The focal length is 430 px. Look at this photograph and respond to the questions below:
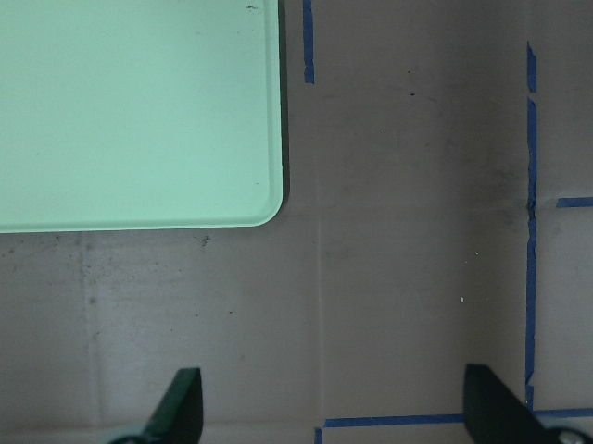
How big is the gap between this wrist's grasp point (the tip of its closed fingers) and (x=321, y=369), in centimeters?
32.6

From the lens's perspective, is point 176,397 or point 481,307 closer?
point 176,397

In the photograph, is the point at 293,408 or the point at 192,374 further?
the point at 293,408

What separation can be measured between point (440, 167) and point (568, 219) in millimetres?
150

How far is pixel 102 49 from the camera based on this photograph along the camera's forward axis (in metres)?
0.44

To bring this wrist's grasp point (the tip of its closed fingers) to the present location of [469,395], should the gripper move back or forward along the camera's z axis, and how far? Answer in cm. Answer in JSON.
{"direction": "back", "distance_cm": 1.9}

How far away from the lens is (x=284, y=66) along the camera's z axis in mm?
449

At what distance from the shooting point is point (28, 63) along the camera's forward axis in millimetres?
440

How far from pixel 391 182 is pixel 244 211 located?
0.524ft

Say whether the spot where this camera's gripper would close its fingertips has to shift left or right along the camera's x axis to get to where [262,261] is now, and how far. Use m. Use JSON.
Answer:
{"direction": "left", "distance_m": 0.050}

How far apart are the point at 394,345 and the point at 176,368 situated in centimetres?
23.8

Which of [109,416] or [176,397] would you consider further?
[109,416]

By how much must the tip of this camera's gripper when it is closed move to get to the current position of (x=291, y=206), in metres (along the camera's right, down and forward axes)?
(-0.019, -0.076, 0.298)

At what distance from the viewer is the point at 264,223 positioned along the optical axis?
0.46 metres

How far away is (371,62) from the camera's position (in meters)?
0.45

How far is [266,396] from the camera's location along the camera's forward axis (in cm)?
47.0

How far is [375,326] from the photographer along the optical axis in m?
0.47

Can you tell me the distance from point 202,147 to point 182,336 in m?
0.20

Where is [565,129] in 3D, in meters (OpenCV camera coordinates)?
(0.285, -0.101, 0.456)

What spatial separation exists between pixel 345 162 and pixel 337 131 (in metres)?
0.03

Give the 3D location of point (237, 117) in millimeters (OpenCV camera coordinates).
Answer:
(-63, -112, 452)

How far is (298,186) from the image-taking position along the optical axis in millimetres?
457

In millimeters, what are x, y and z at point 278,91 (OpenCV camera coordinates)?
(-20, -139, 450)

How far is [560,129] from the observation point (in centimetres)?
45.6

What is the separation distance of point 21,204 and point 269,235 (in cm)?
26.2
